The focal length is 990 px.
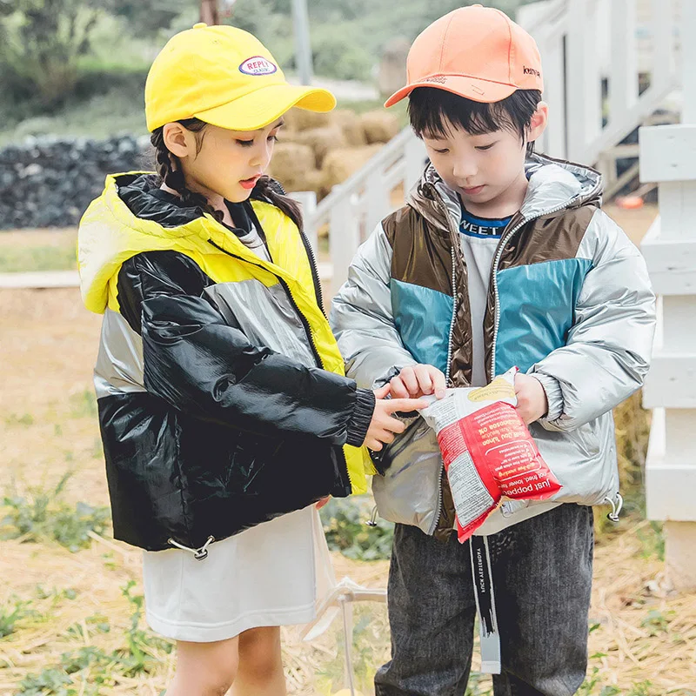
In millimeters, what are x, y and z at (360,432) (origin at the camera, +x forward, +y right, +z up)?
(1919, 24, -165)

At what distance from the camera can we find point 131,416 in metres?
1.97

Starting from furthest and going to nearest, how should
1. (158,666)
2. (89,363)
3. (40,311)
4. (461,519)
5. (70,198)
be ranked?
(70,198) → (40,311) → (89,363) → (158,666) → (461,519)

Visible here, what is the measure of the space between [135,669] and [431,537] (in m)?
1.31

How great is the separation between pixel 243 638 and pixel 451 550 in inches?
20.7

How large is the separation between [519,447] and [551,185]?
22.5 inches

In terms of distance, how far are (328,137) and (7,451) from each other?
9745mm

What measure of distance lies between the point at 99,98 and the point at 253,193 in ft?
77.1

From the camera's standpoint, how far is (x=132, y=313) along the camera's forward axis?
6.32 ft

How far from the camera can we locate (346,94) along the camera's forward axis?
22.7 m

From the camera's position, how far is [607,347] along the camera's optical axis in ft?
6.35

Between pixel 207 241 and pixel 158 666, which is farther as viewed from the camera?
pixel 158 666

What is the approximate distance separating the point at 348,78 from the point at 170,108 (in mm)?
24241

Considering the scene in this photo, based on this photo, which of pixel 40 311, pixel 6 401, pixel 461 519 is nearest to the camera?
pixel 461 519

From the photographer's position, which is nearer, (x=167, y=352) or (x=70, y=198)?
(x=167, y=352)

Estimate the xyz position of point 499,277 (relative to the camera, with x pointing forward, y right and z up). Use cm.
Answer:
(198, 30, 14)

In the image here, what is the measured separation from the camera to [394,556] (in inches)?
87.4

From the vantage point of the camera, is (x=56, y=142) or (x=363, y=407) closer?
(x=363, y=407)

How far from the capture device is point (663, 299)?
325cm

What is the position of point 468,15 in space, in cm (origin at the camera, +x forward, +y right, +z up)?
(197, 24, 66)

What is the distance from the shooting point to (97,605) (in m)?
3.42

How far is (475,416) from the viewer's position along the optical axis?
182 centimetres

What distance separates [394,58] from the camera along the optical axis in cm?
1939
